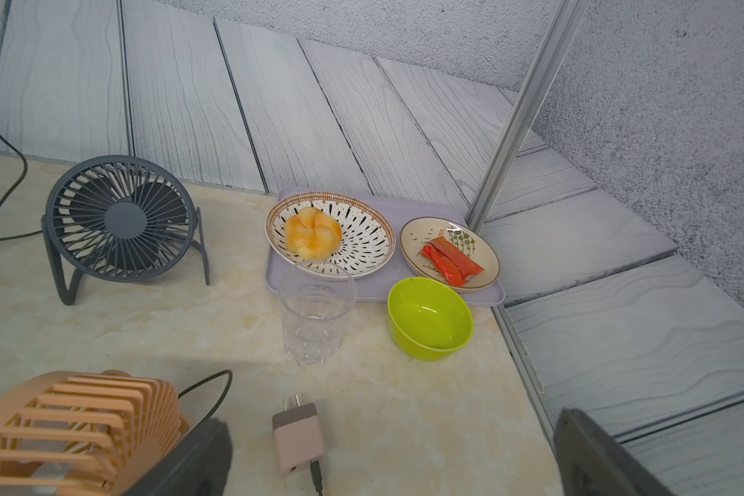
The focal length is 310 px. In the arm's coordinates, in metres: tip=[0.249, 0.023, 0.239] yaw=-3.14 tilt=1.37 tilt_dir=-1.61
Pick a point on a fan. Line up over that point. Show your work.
Fan: pixel (120, 220)
Spot straight below the gripper: below the image
Offset right in the image ~ -0.255 m
Offset up in the image ~ 0.230 m
Image right, in the arm's axes = (cos(yaw), sin(yaw)) = (cos(-3.14), sin(-3.14)) = (-1.000, -0.002)
Image up, in the arm's axes = (-sin(yaw), cos(yaw)) = (0.002, -1.000)
Move = offset right * image right + offset up * image up = -0.255 * (-1.000, -0.002) + 0.230 * (0.002, -1.000) = (0.255, -0.229) m
New position = tip + move = (0.249, 0.023) + (0.255, -0.229) = (0.504, -0.206) m
Length of the move = sqrt(0.255**2 + (-0.229)**2) = 0.343 m
Lined up to begin with (within 0.02 m)? 0.343 >= 0.02, so no
